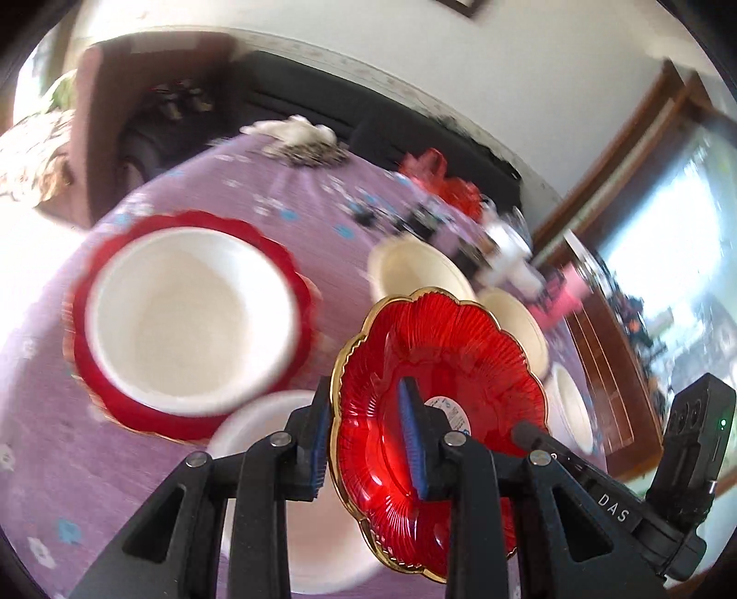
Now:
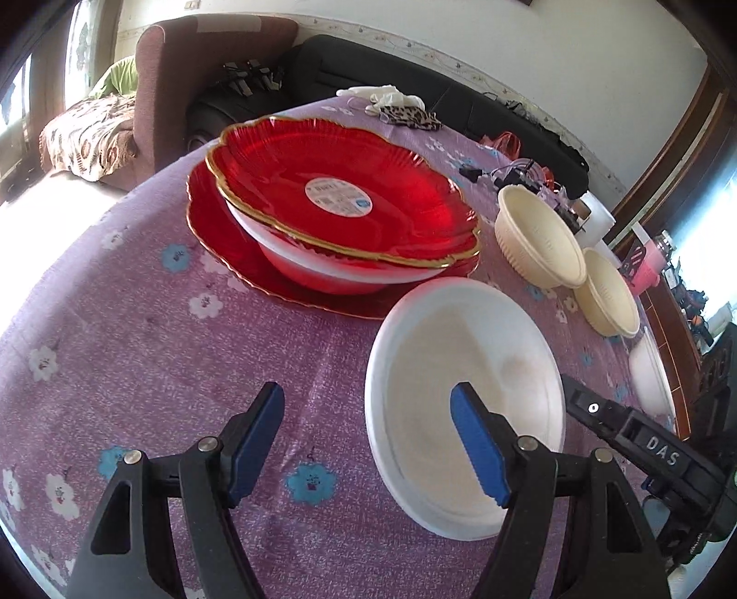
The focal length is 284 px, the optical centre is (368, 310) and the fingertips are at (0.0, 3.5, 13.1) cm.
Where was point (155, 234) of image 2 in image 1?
[59, 344]
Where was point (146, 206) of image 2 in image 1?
[49, 312]
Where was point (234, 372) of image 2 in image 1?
[125, 465]
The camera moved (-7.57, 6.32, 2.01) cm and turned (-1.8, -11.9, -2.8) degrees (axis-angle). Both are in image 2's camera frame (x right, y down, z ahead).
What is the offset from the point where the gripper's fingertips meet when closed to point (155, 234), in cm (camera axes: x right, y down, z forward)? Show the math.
In image 1: (59, 344)
Lens distortion: too large to triangulate
Depth ≈ 15.1 cm
Right of the camera ≈ -14.8 cm
Down from the camera ≈ -5.3 cm
From the fingertips = (right, down, depth) − fingertips = (-14.8, -5.3, 15.1) − (0.0, 3.5, 13.1) = (-14.8, -8.8, 2.0) cm
Between the fingers? no
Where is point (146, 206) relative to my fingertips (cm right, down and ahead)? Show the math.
In image 1: (49, 312)
Lens distortion: too large to triangulate
Depth ≈ 15.8 cm
Right of the camera ≈ -17.1 cm
Down from the camera ≈ -8.1 cm
From the fingertips = (right, down, depth) − fingertips = (-17.1, -8.1, 15.8) − (0.0, 3.5, 13.1) = (-17.1, -11.6, 2.7) cm
Between the fingers? no
